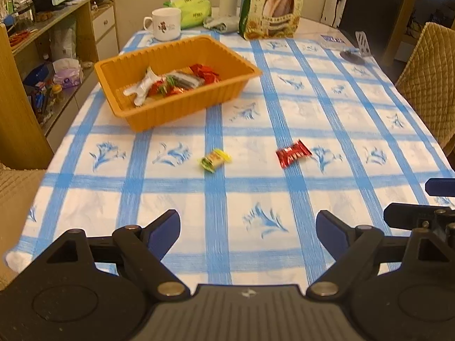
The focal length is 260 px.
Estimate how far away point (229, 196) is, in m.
0.352
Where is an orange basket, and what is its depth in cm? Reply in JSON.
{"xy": [234, 67], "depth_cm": 51.7}
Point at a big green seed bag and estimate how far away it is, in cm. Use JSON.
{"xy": [275, 0], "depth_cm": 66.3}
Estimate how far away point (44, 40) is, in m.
0.982
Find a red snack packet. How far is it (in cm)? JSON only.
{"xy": [293, 154], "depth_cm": 40.4}
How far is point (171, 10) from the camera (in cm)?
65.8
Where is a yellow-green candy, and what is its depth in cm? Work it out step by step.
Position in the image: (215, 159)
Endpoints: (202, 168), (226, 152)
Size in the image = √((226 - 202)² + (168 - 152)²) = 29 px
Physical size ≈ 4.4 cm
Distance = focal length × physical size / size in the image = 260 × 4.4 / 29 = 39.4 cm
